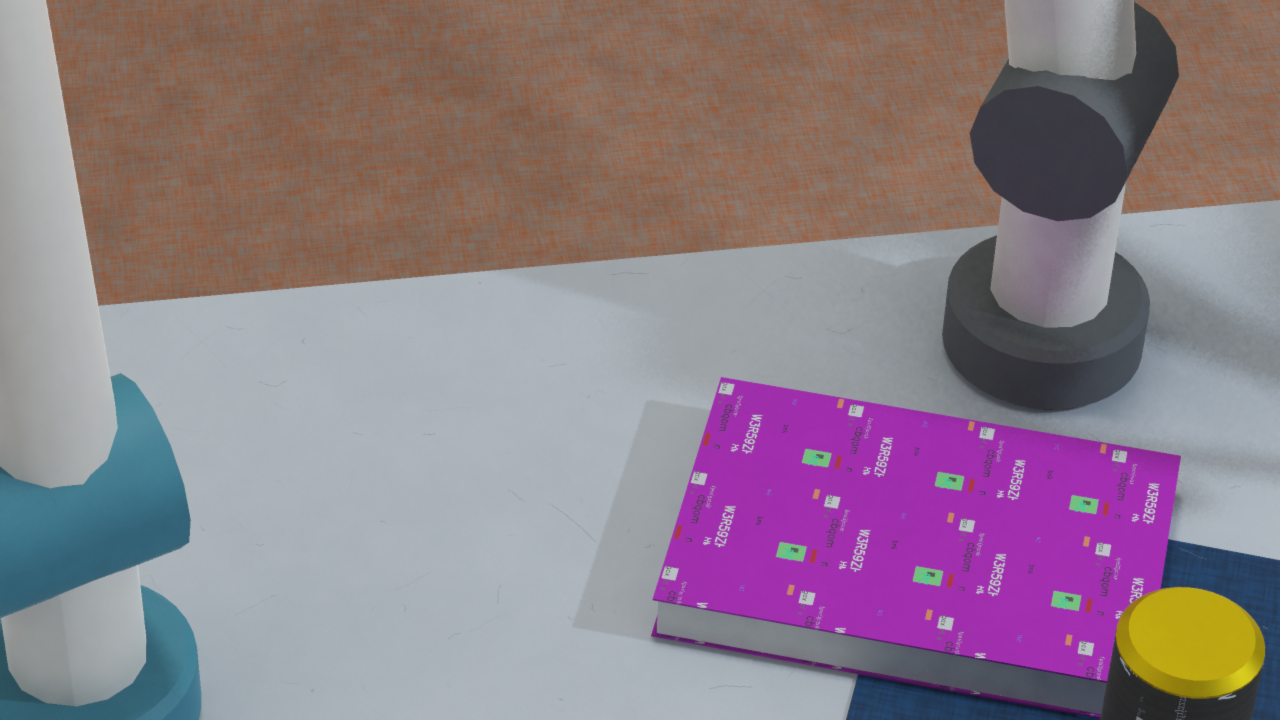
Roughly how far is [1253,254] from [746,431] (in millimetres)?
282

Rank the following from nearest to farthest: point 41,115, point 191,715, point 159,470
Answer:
point 41,115 → point 159,470 → point 191,715

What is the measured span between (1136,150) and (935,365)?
0.159 m

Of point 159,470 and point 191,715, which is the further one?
point 191,715

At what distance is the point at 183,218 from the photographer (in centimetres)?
260.8

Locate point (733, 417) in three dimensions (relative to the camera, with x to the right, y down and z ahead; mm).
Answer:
(40, 24, 1446)

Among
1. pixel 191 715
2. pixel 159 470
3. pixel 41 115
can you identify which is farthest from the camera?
pixel 191 715

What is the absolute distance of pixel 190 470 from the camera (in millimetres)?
1447

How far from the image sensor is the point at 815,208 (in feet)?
8.647

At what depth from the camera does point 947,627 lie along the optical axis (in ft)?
4.458

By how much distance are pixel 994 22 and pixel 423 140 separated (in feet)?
1.626

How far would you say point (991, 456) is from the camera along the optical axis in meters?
1.432

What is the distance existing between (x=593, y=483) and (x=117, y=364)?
221 millimetres

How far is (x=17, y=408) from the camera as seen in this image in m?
1.206

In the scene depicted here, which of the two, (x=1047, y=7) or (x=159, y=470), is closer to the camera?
(x=159, y=470)

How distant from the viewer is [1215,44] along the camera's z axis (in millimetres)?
2803

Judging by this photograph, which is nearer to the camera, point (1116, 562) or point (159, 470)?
point (159, 470)

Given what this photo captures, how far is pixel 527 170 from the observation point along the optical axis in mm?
2661

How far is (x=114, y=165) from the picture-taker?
2653 millimetres

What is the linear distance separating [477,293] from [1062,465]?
0.283m

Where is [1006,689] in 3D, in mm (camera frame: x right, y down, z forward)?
(147, 132, 1358)

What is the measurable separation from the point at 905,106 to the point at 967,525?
136.1cm

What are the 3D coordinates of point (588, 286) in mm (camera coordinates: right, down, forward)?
(-23, -33, 1541)
